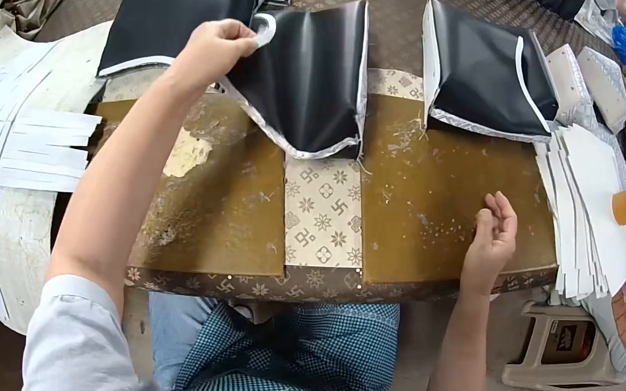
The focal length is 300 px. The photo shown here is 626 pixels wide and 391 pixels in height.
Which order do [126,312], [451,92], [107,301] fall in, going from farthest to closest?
[126,312] > [451,92] > [107,301]

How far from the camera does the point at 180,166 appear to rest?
16.62 inches

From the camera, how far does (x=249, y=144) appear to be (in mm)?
445

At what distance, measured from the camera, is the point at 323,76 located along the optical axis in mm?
400

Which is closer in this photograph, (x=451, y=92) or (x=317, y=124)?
(x=317, y=124)

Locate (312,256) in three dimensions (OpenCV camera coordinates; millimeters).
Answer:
(-1, 82, 399)

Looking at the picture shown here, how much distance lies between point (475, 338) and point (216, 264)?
1.209 feet

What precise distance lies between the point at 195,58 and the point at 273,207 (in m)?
0.226

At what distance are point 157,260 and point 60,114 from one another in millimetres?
344

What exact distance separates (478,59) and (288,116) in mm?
354

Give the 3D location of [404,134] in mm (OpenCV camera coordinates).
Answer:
(152, -100, 474)

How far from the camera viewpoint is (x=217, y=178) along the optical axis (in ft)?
1.378

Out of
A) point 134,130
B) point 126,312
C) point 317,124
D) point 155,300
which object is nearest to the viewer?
point 134,130

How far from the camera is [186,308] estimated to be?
510 mm

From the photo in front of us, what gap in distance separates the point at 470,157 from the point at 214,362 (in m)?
0.579

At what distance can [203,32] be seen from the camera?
0.275 m

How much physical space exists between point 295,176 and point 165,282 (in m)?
0.247

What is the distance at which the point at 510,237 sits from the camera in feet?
1.130

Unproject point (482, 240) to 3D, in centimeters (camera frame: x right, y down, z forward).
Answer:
(22.7, 6.1, 35.2)

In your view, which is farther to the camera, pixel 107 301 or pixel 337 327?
pixel 337 327

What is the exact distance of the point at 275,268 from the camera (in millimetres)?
384

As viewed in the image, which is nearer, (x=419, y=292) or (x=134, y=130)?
(x=134, y=130)

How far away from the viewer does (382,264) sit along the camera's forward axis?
39.5cm
